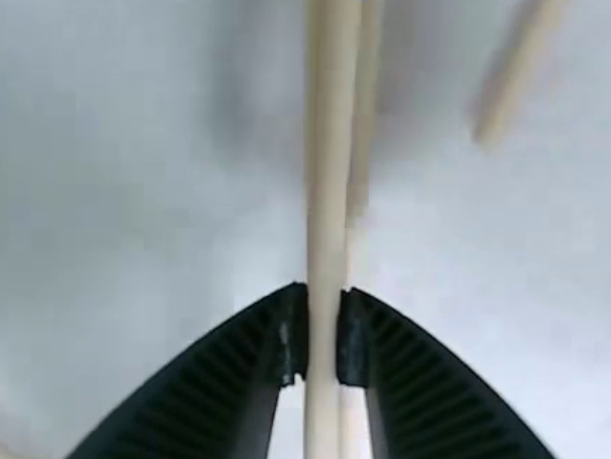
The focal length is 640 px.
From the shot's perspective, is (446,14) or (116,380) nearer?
(446,14)

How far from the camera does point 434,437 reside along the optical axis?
9.2 centimetres

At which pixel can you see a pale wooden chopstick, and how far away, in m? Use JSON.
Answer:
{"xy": [334, 102], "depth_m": 0.137}

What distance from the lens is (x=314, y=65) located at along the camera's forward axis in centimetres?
13.9

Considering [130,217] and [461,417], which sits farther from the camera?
[130,217]

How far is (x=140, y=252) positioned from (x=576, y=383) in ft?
0.394

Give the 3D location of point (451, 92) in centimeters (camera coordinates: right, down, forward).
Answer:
(3.3, -3.1, 14.2)

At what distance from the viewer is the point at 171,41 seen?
0.140 m

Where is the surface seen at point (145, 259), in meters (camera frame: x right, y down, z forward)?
(-0.039, 0.007, 0.160)

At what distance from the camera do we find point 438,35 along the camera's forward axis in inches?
5.41

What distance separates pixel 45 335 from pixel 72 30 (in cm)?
7.8

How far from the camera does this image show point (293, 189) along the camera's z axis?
152 mm

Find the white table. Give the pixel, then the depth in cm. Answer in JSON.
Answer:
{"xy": [66, 102], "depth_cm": 14.5}

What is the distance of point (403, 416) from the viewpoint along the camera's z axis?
0.097 meters

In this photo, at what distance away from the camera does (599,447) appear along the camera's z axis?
17.9cm

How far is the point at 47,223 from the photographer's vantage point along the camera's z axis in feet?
0.516

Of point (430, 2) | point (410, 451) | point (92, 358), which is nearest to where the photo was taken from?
point (410, 451)

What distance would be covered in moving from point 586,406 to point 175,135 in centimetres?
13.1

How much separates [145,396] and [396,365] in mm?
41
